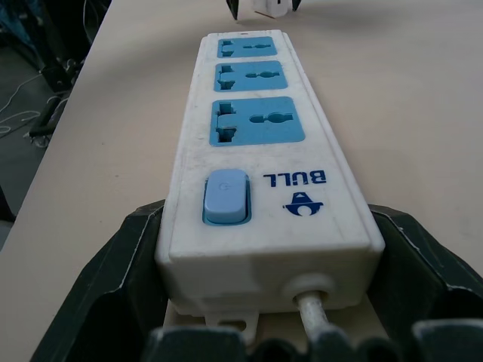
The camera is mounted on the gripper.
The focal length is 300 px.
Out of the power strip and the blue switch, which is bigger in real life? The power strip
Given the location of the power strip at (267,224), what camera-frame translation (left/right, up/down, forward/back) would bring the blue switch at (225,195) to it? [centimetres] 1.1 cm right; 0.7 cm down; 0.3 cm back
